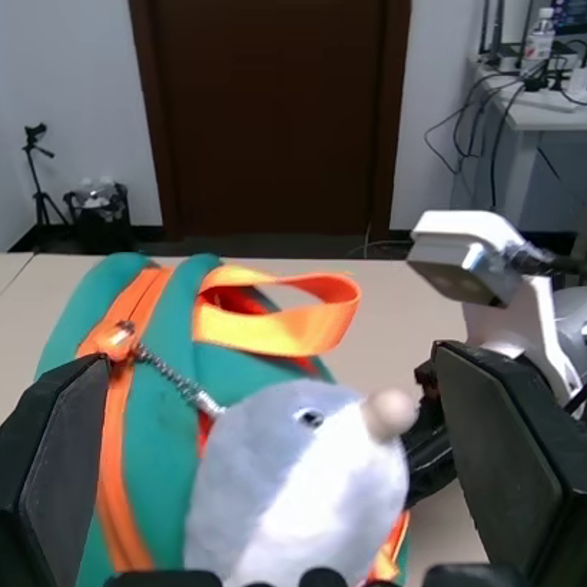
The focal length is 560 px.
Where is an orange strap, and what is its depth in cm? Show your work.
Location: (305, 330)
Edges: (197, 306), (351, 319)
Size in pixels = √((351 − 197)² + (319 − 306)²) = 155 px
Real size ≈ 6.3 cm
Distance = focal length × real size / size in pixels = 560 × 6.3 / 155 = 22.8 cm
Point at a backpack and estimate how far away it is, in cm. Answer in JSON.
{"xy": [199, 314], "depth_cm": 22.8}
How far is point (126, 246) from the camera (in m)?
2.599
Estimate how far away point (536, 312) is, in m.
0.257
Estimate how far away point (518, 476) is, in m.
0.088
